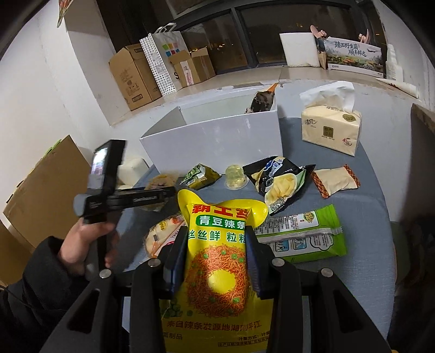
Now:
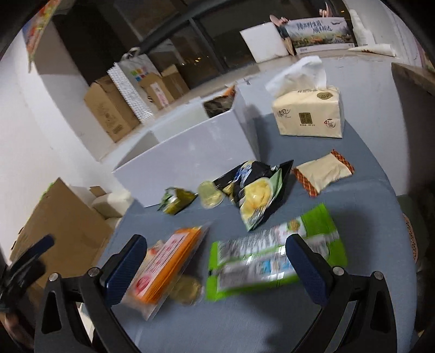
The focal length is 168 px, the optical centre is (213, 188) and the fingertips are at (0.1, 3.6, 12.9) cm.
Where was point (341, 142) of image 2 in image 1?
[353, 160]
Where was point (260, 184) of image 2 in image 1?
[287, 178]
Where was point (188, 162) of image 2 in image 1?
[216, 145]
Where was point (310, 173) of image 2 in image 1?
[325, 178]
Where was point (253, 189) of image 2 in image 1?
[281, 181]
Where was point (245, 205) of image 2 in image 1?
[270, 192]
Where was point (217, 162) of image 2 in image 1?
[243, 151]
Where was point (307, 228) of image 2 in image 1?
[319, 221]
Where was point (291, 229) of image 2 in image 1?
[306, 219]
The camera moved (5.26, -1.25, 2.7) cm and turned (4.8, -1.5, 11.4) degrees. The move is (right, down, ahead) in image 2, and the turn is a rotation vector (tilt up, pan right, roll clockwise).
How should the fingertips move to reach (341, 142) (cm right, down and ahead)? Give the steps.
Same point in image 1: (353, 160)
Lens distortion: too large to triangulate
Depth ≈ 22.3 cm
Right of the camera ≈ 22.4 cm
Down from the camera ≈ -8.0 cm
Offset = (right, down, depth) - fingertips = (22.4, -8.0, 22.3) - (0.1, 3.6, 12.9) = (22.3, -11.6, 9.4) cm
Would closing now pinch that exact spot? no
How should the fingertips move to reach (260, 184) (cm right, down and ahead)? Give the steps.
Same point in image 1: (287, 178)
Lens distortion: too large to triangulate
Depth ≈ 18.9 cm
Right of the camera = (x - centre x) × depth / focal length = (260 - 213) × 18.9 / 168 = 5.3 cm
Down from the camera = (y - centre y) × depth / focal length = (184 - 188) × 18.9 / 168 = -0.4 cm
Offset = (right, down, depth) - fingertips = (5.3, -0.4, 18.9) - (0.1, 3.6, 12.9) = (5.2, -4.0, 6.0) cm
Would closing now pinch that exact spot? no
